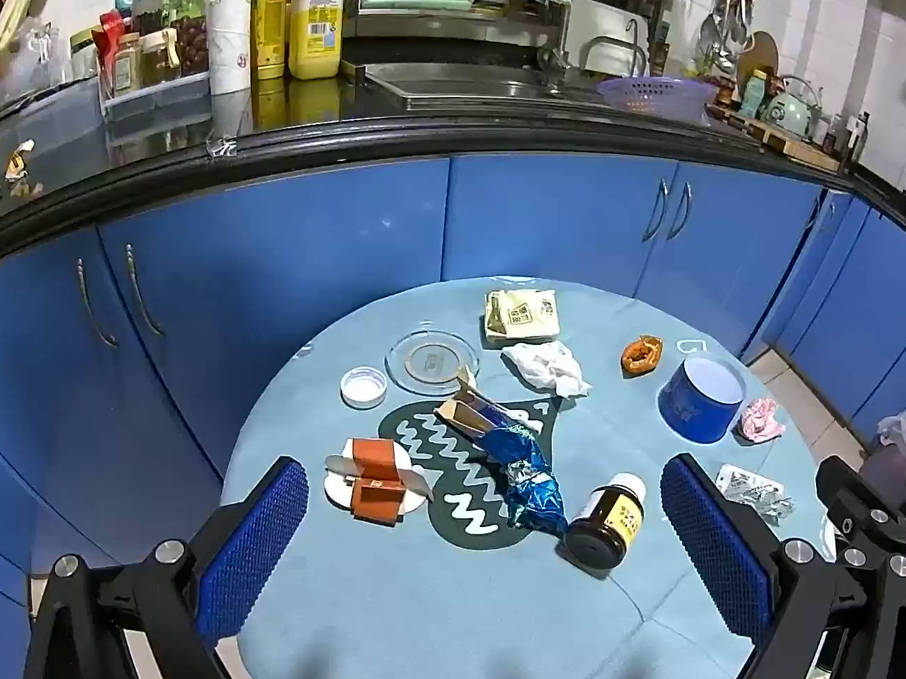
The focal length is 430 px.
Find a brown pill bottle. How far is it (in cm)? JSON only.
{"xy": [607, 517], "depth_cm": 25.4}
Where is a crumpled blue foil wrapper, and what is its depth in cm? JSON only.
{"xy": [530, 482], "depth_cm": 28.7}
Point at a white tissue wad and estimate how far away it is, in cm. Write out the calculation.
Location: (547, 367)
Edge pixels: (528, 344), (576, 397)
Span in pixels = sqrt((576 - 528)**2 + (397 - 344)**2) = 72 px
Real span ~ 6.6 cm
Depth = focal length * real span / span in pixels = 430 * 6.6 / 72 = 39.4 cm
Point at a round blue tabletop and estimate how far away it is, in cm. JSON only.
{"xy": [485, 629], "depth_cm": 22.9}
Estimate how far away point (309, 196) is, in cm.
37.2
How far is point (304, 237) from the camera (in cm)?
39.7
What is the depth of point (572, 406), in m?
0.38
